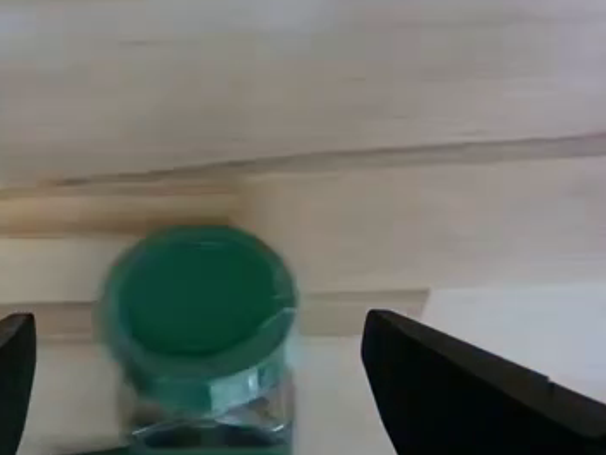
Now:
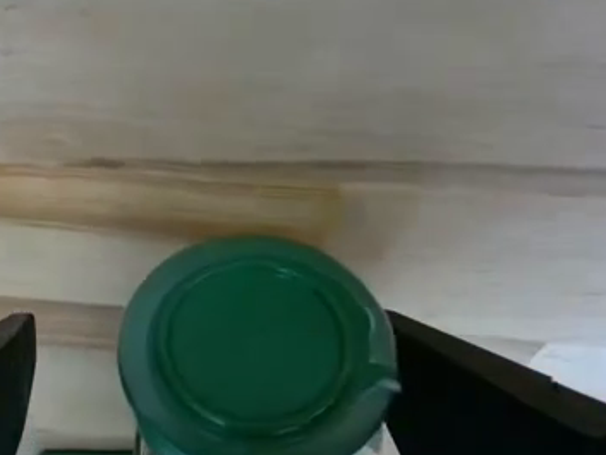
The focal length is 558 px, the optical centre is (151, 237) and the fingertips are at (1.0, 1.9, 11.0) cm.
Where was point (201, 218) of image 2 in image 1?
[148, 216]
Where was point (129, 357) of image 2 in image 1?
[107, 321]
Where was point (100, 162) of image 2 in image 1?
[70, 181]
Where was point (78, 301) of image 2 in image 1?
[59, 300]
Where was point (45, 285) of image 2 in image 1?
[32, 289]
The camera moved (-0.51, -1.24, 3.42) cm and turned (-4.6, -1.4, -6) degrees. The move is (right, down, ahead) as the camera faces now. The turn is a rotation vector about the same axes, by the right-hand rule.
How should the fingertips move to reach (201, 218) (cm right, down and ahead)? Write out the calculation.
In image 1: (148, 216)
Lens distortion: small
Without the rotation = (148, 216) rotated by (4.6, 1.4, 6) degrees = (166, 171)
Disparity in y = 171 - 218 = -47 px
Pixels from centre = 171 - 237 = -66 px
Depth = (focal length * move down - pixels from centre * move ahead) / disparity = (558 * (-1.24) - (-66) * 3.42) / (-47) = (-691.92 - (-225.72)) / (-47) = -466.2 / (-47) = 9.9 cm
Right of the camera = (x - centre x) * depth / focal length = (201 - 151) * 9.9 / 558 = 0.9 cm
Down from the camera = (y - centre y) * depth / focal length = (218 - 237) * 9.9 / 558 = -0.3 cm
From the fingertips = (right, down, depth) - fingertips = (0.9, -0.3, 9.9) - (1.0, 1.9, 11.0) = (-0.1, -2.2, -1.1) cm
Would the fingertips close on that exact spot? no
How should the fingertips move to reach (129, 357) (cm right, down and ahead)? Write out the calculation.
In image 1: (107, 321)
Lens distortion: small
Without the rotation = (107, 321) rotated by (4.6, 1.4, 6) degrees = (115, 271)
Disparity in y = 271 - 357 = -86 px
Pixels from centre = 271 - 237 = 34 px
Depth = (focal length * move down - pixels from centre * move ahead) / disparity = (558 * (-1.24) - 34 * 3.42) / (-86) = (-691.92 - 116.28) / (-86) = -808.2 / (-86) = 9.4 cm
Right of the camera = (x - centre x) * depth / focal length = (129 - 151) * 9.4 / 558 = -0.4 cm
Down from the camera = (y - centre y) * depth / focal length = (357 - 237) * 9.4 / 558 = 2.0 cm
From the fingertips = (right, down, depth) - fingertips = (-0.4, 2.0, 9.4) - (1.0, 1.9, 11.0) = (-1.4, 0.1, -1.6) cm
Would the fingertips close on that exact spot? yes
